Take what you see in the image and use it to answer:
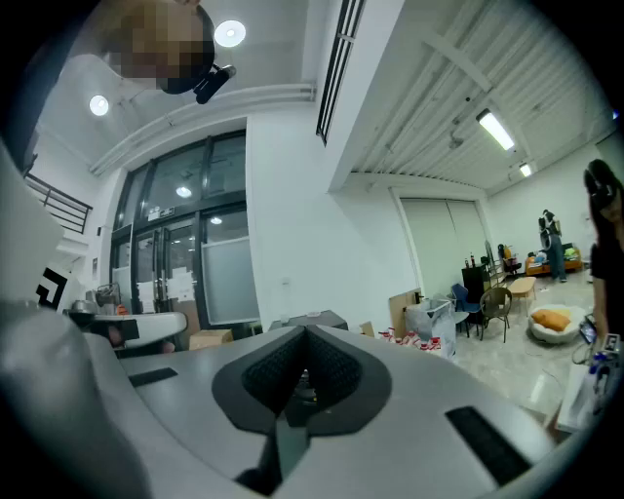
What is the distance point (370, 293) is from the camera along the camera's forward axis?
1.77m

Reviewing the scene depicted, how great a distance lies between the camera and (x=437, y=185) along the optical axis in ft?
7.21

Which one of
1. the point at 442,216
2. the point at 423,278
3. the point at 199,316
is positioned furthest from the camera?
the point at 442,216

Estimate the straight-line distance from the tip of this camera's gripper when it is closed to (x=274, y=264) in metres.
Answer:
1.66

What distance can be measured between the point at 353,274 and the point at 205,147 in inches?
139.38

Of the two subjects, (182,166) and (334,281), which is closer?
(334,281)

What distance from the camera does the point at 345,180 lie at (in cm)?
192.8

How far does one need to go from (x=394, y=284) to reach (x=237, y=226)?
241.8 cm

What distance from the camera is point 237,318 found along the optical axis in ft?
6.10

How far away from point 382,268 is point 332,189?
1269mm

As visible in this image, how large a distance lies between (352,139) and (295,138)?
1.43m

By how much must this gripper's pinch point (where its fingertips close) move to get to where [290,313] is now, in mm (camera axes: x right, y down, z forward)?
(-205, 654, 1536)

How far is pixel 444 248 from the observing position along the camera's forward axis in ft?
7.18

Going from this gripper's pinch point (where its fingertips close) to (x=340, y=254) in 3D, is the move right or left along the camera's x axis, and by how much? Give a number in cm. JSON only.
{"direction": "right", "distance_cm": 41.5}

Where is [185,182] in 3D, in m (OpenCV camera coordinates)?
(-2.232, -1.284, 2.070)

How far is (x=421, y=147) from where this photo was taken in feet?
4.64

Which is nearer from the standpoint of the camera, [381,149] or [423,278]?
[381,149]

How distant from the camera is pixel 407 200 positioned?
227.7 cm

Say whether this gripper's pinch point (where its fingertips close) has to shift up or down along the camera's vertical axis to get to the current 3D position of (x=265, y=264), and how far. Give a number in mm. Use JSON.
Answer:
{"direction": "down", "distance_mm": 86}

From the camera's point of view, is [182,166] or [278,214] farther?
[182,166]

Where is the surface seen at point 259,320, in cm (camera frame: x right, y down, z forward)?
(-67.4, 93.8, 189.5)

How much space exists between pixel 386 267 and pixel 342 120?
1.79 meters

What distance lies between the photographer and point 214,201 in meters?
1.98

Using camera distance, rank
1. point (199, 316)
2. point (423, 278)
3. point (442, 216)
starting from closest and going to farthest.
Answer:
point (199, 316) → point (423, 278) → point (442, 216)

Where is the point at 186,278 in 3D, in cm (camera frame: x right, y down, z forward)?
(-183.2, 38.2, 183.4)

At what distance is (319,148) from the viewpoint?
2077 mm

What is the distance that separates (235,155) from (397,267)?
3340 millimetres
